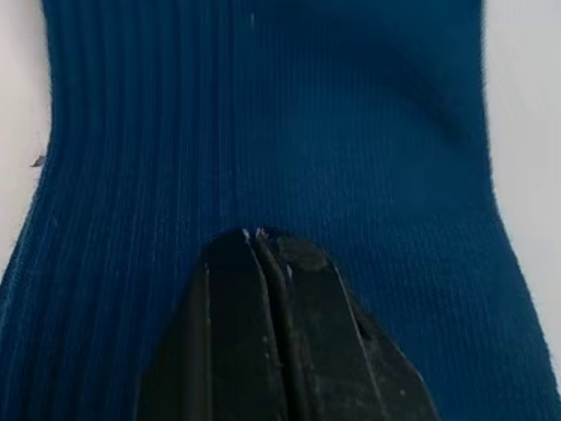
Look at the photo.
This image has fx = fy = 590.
Could you estimate how far the surface at (436, 363) is from the camera in mm? Roughly is fine.
Roughly 95 millimetres.
Do you think the surface at (504, 412) or the surface at (8, 90) is closer to the camera?
The surface at (504, 412).
What's the length of the vector from the surface at (504, 412) to the surface at (435, 337) in mm? Roughly is fine.
About 14 millimetres apart.
In this photo, does the surface at (110, 336) lie less than 100 millimetres from the point the shot was taken from? Yes or no?
yes
Check whether the distance from the camera to the surface at (435, 337) exceeds 200 millimetres. Yes or no?
no
Please compare the surface at (408, 369) and the surface at (363, 66) and say which is nearer to the camera.
The closer one is the surface at (408, 369).
